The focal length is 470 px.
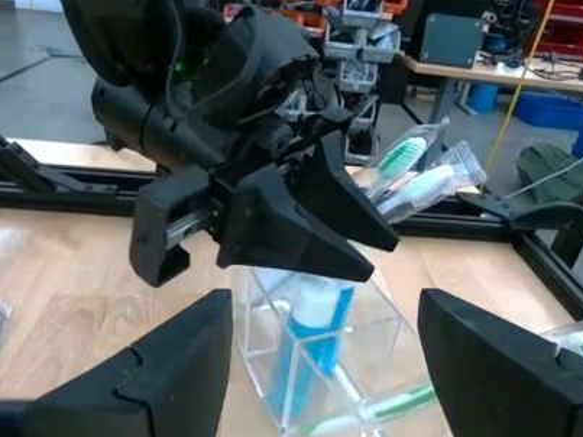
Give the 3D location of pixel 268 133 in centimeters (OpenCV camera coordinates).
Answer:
(-1.3, -4.6, 25.7)

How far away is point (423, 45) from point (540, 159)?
1.344 meters

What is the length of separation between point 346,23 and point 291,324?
1.831 m

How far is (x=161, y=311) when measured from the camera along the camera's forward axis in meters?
0.358

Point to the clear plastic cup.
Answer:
(320, 348)

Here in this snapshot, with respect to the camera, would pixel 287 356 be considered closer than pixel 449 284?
Yes

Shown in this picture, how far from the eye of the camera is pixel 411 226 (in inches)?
20.06

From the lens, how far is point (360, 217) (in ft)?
0.877

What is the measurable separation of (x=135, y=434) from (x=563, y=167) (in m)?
3.141

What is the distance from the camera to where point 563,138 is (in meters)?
3.693

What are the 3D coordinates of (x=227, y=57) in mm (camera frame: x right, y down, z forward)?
(-32, -81, 234)

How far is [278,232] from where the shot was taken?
0.231 m

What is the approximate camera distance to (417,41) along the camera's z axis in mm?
1969

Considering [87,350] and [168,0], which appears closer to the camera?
[168,0]

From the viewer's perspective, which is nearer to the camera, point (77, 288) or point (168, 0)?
point (168, 0)

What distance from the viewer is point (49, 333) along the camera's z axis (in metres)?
0.325

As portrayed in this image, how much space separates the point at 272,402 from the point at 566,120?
427.1 cm

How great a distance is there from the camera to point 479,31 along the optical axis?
1.944m
